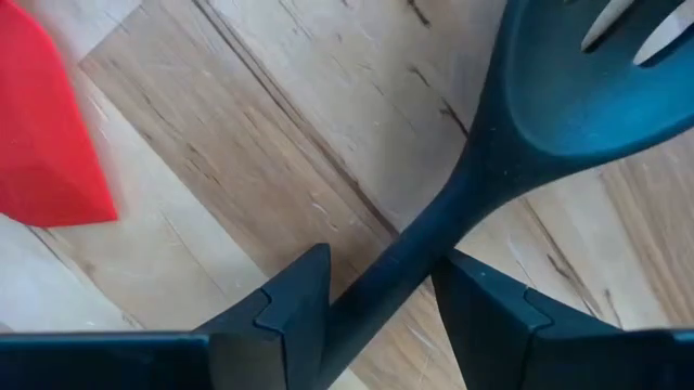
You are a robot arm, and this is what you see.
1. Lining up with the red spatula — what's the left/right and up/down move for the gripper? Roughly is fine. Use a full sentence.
Move the gripper 88 millimeters to the left and 25 millimeters up.
